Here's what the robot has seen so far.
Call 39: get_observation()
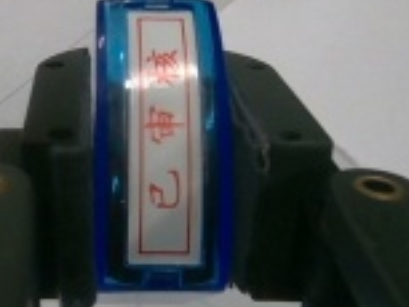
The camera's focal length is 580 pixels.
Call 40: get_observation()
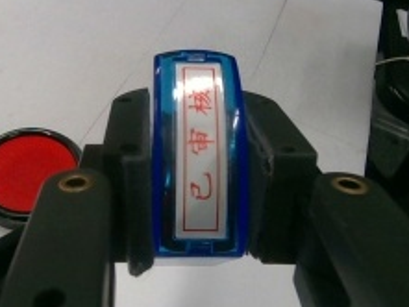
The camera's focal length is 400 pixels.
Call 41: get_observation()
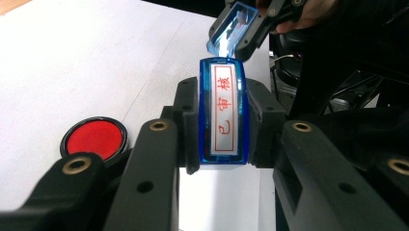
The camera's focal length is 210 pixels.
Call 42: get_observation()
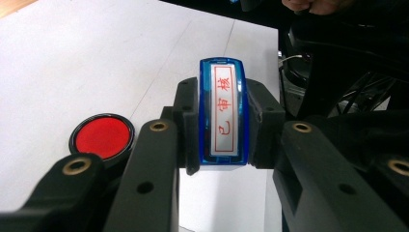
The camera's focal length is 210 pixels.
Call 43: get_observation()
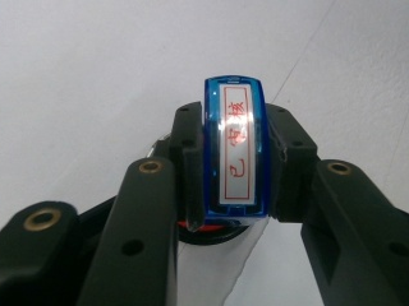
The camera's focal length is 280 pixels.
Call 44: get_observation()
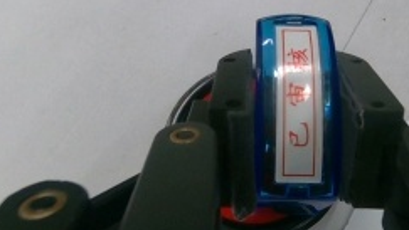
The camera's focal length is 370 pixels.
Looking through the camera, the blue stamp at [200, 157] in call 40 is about 0.080 m away.
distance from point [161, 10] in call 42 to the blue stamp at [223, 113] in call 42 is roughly 0.470 m
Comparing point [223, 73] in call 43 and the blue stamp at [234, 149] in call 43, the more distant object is point [223, 73] in call 43.
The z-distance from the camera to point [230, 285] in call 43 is 0.144 m.
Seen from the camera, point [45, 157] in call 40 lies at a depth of 0.242 m.
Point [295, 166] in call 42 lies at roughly 0.065 m from the camera.
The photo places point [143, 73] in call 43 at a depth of 0.186 m.
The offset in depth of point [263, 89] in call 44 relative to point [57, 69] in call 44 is -0.087 m.
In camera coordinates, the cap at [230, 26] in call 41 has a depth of 0.187 m.
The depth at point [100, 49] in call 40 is 0.332 m.
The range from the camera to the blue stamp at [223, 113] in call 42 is 0.079 m.
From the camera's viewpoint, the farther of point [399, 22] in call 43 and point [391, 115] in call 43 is point [399, 22] in call 43.
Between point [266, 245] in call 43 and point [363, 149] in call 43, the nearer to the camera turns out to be point [266, 245] in call 43.
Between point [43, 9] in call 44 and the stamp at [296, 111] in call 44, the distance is 0.144 m.
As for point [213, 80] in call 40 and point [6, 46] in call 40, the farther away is point [6, 46] in call 40.
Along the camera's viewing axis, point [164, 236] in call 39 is 0.084 m out.
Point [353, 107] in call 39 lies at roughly 0.264 m from the camera.
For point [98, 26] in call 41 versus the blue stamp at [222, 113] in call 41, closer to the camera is the blue stamp at [222, 113] in call 41.
